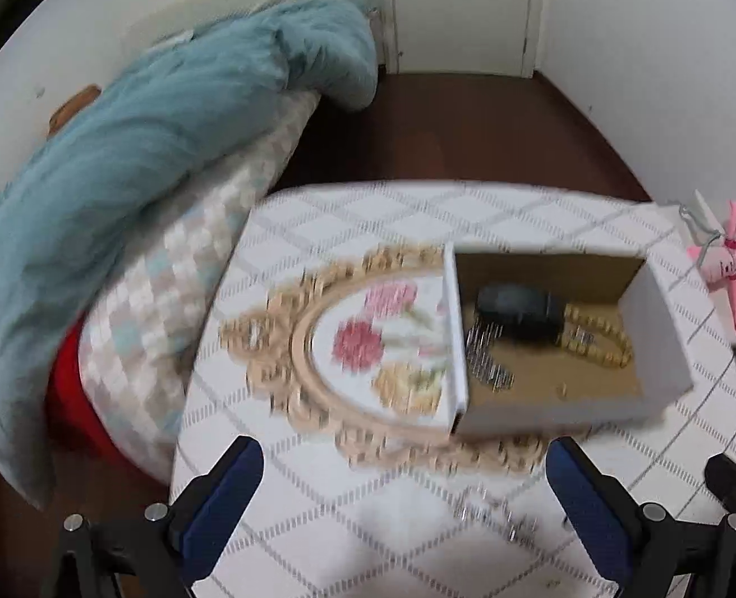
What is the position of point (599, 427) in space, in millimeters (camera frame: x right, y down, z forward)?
(181, 98, 211)

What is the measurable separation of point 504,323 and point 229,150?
46.9 centimetres

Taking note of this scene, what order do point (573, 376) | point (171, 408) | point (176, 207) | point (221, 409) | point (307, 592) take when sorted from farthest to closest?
point (176, 207)
point (171, 408)
point (221, 409)
point (573, 376)
point (307, 592)

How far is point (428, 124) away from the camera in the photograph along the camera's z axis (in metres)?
1.363

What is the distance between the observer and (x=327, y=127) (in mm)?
1434

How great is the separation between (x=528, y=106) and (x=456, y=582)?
1.927 meters

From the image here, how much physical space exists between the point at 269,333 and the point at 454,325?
0.175 m

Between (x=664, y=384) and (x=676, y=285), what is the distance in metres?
0.171

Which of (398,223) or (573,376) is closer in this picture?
(573,376)

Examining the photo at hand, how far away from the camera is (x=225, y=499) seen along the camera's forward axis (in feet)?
0.254

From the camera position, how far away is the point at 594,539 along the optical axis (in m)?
0.058

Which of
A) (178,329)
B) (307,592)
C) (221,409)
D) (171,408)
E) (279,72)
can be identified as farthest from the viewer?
(279,72)

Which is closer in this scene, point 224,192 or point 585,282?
point 585,282

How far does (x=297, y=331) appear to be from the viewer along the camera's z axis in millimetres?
301

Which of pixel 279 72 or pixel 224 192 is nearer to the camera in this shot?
pixel 224 192

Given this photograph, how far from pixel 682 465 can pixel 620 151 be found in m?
1.357

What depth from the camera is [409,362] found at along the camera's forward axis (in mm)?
269

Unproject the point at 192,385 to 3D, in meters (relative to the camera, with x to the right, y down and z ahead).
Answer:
(-0.166, 0.075, 0.283)

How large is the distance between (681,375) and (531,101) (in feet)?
6.131

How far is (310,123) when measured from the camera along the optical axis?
1.490 metres

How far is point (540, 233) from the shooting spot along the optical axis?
1.094ft

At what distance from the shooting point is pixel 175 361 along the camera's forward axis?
0.315m

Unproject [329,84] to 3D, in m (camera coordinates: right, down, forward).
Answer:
(-0.109, -0.543, 0.746)
